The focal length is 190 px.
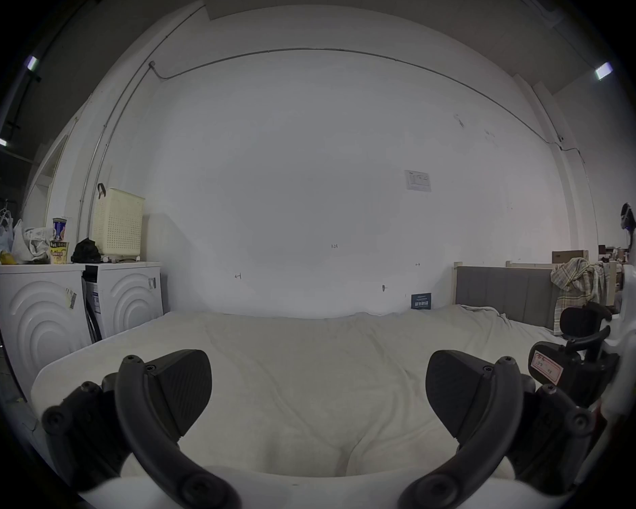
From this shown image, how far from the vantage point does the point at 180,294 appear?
3.919 ft

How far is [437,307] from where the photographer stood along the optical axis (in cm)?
125.2

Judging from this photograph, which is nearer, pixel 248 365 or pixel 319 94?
pixel 248 365

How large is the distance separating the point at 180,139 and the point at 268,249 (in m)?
1.345

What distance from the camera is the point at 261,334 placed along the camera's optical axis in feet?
2.735

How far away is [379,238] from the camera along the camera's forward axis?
1255 millimetres

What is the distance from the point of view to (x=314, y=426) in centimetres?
30.4

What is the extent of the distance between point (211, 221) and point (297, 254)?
671 mm

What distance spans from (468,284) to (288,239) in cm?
125.6

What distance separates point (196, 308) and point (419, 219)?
1.751m

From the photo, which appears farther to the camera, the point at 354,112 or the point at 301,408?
the point at 354,112

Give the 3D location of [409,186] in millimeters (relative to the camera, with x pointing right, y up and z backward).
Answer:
(674, 505, -1274)

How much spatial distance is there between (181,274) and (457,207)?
222.3 centimetres

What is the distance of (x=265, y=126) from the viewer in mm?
1263

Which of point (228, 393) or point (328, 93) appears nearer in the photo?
point (228, 393)

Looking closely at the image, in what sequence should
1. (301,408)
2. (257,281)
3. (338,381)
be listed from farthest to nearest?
(257,281) → (338,381) → (301,408)

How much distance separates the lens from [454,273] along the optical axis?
1.217 m

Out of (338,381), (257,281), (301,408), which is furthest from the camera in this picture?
(257,281)

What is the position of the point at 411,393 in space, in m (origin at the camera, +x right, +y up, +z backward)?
(0.249, -0.368, -0.385)

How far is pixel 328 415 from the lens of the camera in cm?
34.0

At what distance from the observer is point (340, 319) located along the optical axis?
1.083 metres

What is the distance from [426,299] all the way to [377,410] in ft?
3.671

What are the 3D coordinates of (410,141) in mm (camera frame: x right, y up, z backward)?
(758, 929, -1287)
